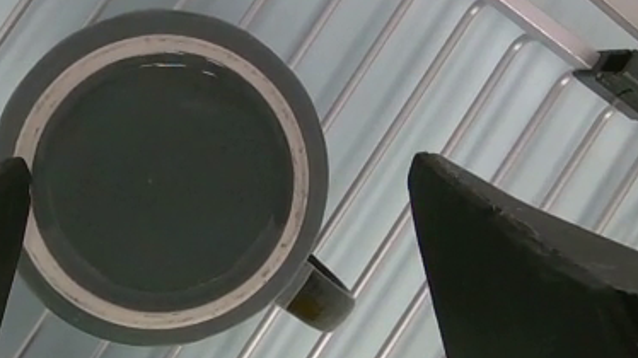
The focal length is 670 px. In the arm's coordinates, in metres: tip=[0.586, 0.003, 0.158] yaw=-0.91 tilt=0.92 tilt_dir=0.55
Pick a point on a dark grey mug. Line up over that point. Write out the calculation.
Dark grey mug: pixel (169, 137)
Going straight down, the gripper lands at: (210, 165)
Gap right in the image ≈ -0.011 m
Gap up in the image ≈ 0.007 m
Image right, in the arm's axes = (cos(yaw), sin(yaw)) = (cos(-0.91), sin(-0.91)) = (0.614, -0.790)
Image up, in the arm's axes = (-sin(yaw), cos(yaw)) = (0.790, 0.614)
Move = gap right · image right + gap up · image up = -0.011 · (0.614, -0.790) + 0.007 · (0.790, 0.614) = (-0.001, 0.013) m
New position = tip + move = (0.586, 0.003) + (-0.001, 0.013) = (0.585, 0.016) m
Distance to move = √((-0.001)² + 0.013²) = 0.013 m
Lined up already (within 0.02 m)? 0.013 < 0.02, so yes
